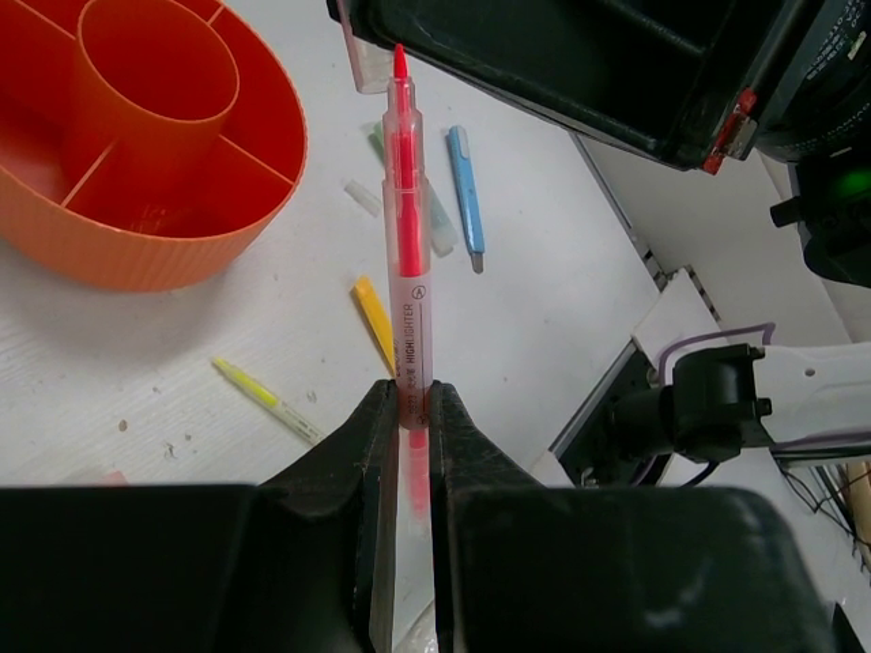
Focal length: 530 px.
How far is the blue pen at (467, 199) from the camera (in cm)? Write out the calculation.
Physical size ≈ 14.1 cm
Edges: (455, 127), (479, 272)
Size in the image = √((479 − 455)² + (272 − 127)²) = 147 px
Depth = focal length × physical size / size in the image = 530 × 14.1 / 147 = 50.8 cm
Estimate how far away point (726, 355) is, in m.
0.43
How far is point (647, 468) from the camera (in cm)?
53.4
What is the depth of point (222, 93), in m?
0.25
